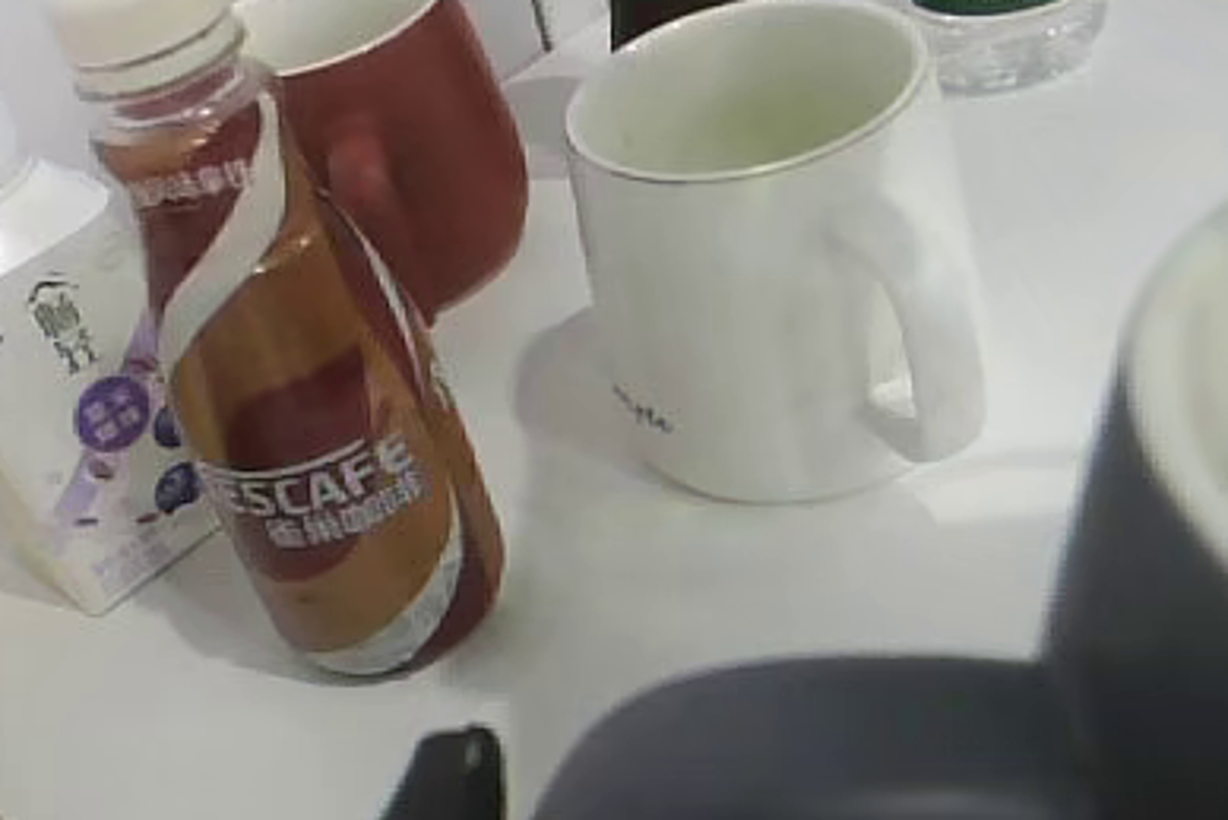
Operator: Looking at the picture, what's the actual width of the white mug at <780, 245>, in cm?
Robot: 8.5 cm
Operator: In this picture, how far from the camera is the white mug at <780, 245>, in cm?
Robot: 32.1 cm
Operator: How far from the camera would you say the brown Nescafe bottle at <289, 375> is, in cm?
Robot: 30.6 cm
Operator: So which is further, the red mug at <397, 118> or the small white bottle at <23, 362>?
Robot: the red mug
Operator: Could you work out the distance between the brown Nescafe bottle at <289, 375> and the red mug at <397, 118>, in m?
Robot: 0.154 m
